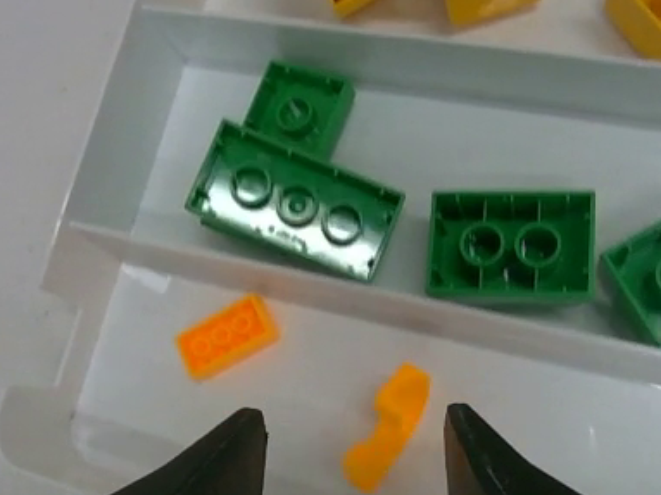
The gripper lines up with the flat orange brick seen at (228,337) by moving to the left.
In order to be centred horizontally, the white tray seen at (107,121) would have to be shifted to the right.
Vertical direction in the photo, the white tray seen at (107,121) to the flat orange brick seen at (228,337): down.
